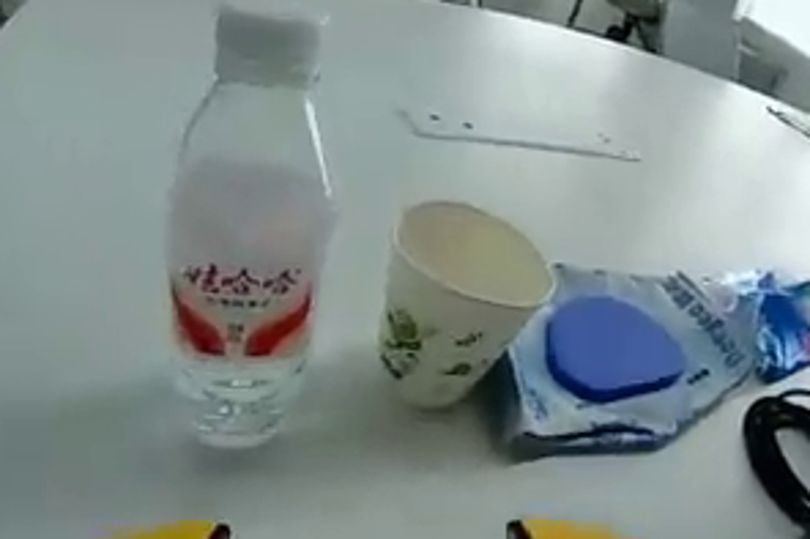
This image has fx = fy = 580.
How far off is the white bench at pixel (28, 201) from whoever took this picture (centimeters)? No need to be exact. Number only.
33

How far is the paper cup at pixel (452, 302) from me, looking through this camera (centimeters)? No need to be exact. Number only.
22

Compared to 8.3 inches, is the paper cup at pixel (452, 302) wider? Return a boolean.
false

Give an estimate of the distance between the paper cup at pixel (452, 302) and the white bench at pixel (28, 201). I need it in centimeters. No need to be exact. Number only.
28

